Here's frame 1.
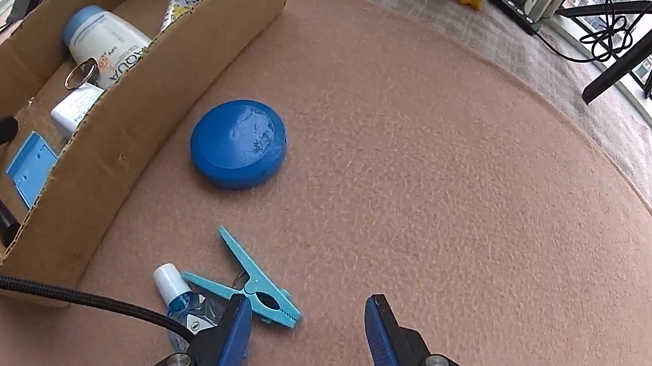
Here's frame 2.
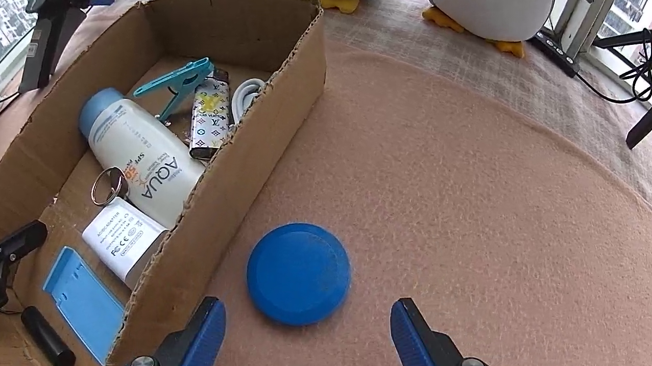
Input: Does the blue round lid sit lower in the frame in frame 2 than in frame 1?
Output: Yes
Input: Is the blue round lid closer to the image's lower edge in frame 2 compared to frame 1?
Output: Yes
